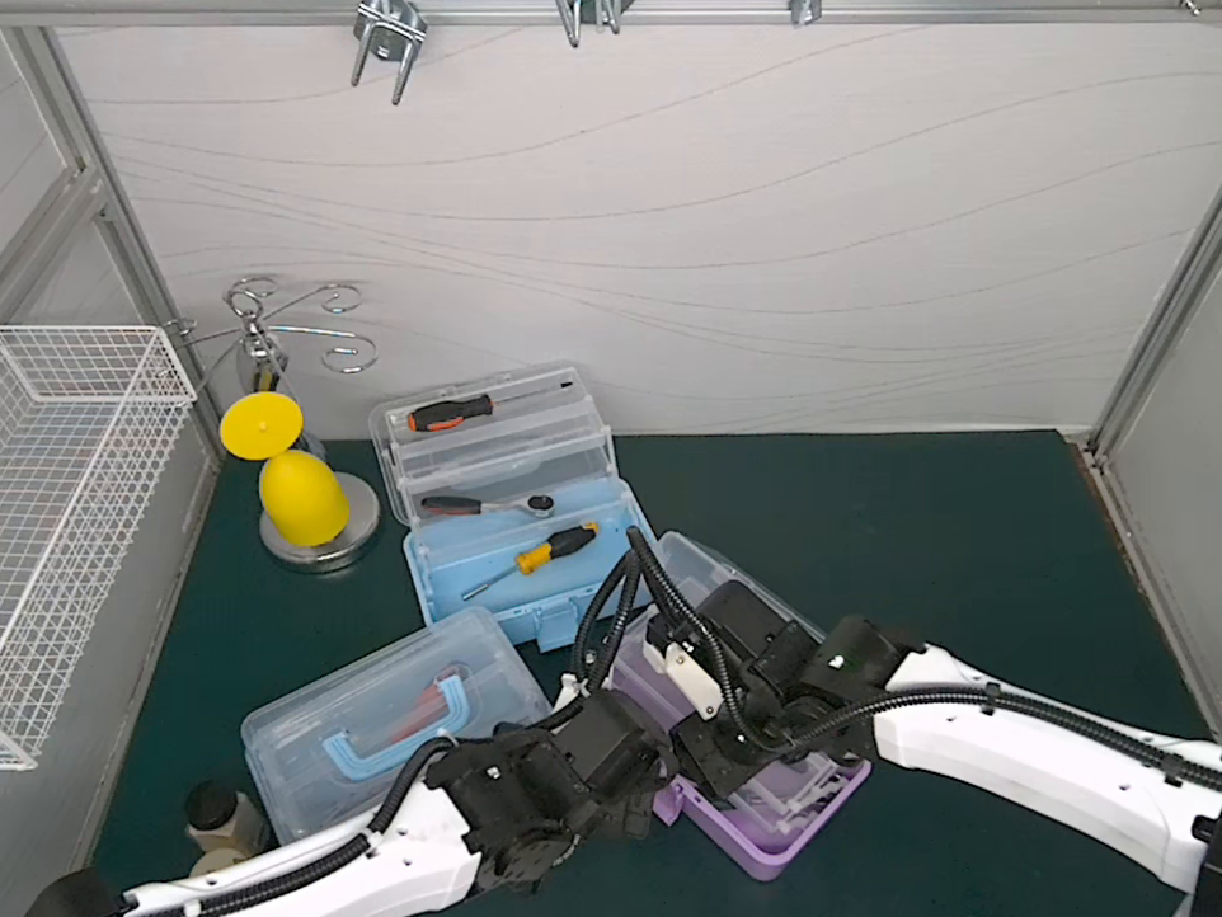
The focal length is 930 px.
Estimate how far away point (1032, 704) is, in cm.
52.2
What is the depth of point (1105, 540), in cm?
116.2
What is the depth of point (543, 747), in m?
0.62
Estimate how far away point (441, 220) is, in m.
1.01
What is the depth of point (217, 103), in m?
0.91
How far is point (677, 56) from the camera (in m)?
0.87
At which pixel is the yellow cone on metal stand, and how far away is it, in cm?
(311, 513), 96.4 cm
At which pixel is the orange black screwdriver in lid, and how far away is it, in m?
(431, 418), 1.041 m
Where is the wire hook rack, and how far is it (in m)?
(264, 332), 0.918 m
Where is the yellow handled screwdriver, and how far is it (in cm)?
(559, 544), 109.0 cm
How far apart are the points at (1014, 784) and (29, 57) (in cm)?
100.7
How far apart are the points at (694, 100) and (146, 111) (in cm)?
54.1
